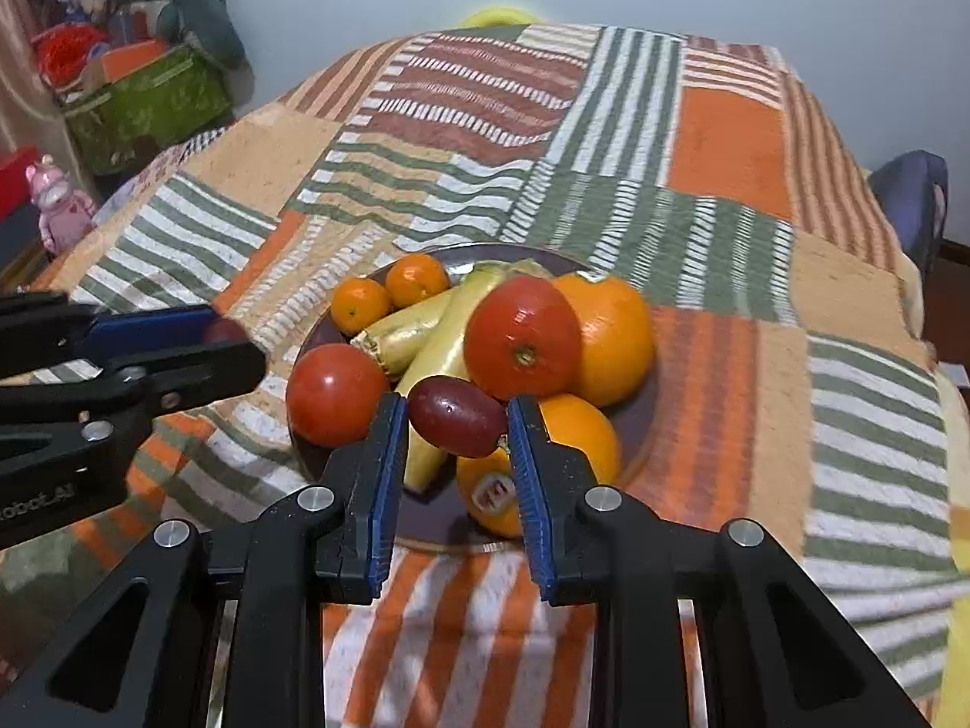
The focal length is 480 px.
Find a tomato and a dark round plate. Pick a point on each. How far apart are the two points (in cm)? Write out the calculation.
Tomato: at (335, 394), depth ≈ 20.3 cm
Dark round plate: at (643, 423), depth ≈ 19.6 cm
Gap across the image ≈ 13.8 cm
Depth gap = 20.3 - 19.6 = 0.7 cm
Total distance = sqrt(gap across the image^2 + depth gap^2) = sqrt(13.8^2 + 0.7^2) = 13.8 cm
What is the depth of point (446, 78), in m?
0.439
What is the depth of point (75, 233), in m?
0.731
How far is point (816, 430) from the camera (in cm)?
18.4
